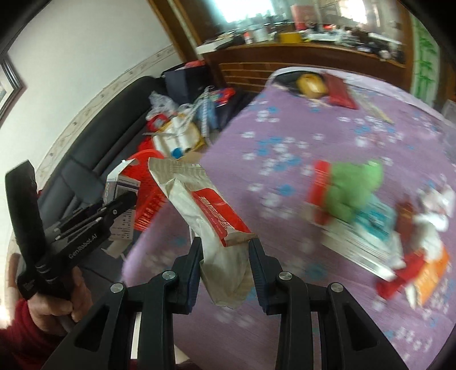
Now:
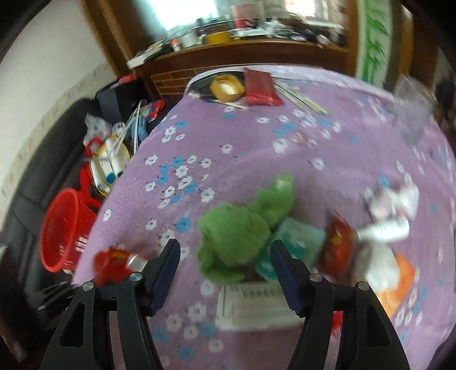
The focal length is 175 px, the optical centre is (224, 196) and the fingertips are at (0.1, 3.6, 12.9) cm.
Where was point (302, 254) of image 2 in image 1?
[382, 220]
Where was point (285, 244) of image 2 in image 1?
[372, 211]
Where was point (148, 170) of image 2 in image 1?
[245, 143]
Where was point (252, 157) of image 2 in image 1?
[340, 147]
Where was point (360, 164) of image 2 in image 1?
[415, 168]
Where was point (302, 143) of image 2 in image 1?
[375, 143]
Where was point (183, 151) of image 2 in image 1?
[279, 132]
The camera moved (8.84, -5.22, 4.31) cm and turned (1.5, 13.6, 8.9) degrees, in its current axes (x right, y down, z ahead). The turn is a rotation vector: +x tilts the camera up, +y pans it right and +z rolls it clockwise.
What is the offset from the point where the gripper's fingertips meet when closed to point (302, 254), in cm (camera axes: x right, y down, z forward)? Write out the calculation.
Same point in image 1: (382, 220)
Lens distortion: too large to triangulate
Depth ≈ 16.3 cm
Right of the camera ≈ 8.1 cm
Down from the camera ≈ 6.1 cm
From the fingertips = (right, down, depth) − fingertips = (8.1, 6.1, 16.3) − (0.1, 3.6, 12.9) = (8.0, 2.5, 3.4) cm
Between the fingers? no
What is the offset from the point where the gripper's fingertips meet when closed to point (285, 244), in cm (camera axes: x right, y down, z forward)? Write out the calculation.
Same point in image 1: (372, 211)
Lens distortion: too large to triangulate
Depth ≈ 17.5 cm
Right of the camera ≈ 6.6 cm
Down from the camera ≈ 5.2 cm
From the fingertips = (right, down, depth) − fingertips = (6.6, 5.2, 17.5) − (0.1, 3.6, 12.9) = (6.5, 1.6, 4.6) cm
Between the fingers? no
